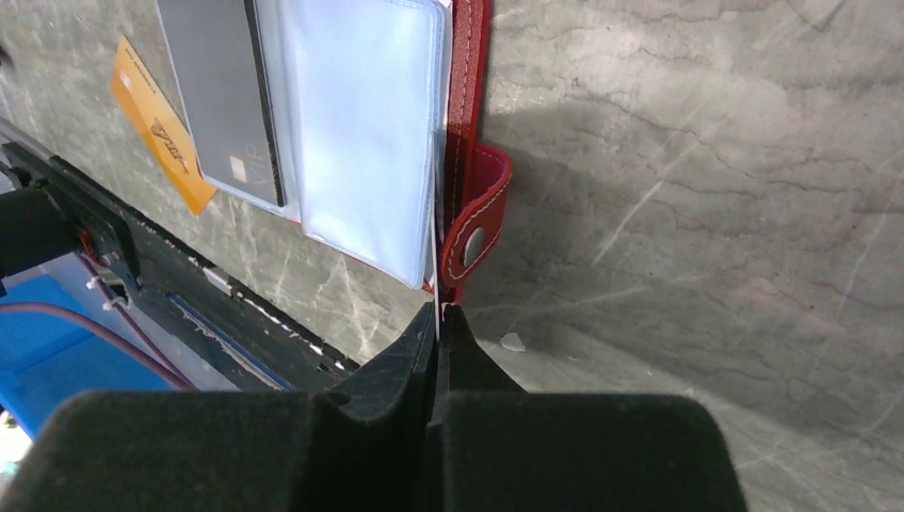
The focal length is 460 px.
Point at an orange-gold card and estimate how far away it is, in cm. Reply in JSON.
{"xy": [148, 111], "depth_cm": 24.8}
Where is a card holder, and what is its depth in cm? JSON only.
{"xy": [366, 47], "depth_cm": 13.4}
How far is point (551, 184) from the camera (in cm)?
13.0
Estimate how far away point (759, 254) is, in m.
0.107
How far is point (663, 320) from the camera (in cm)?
12.9
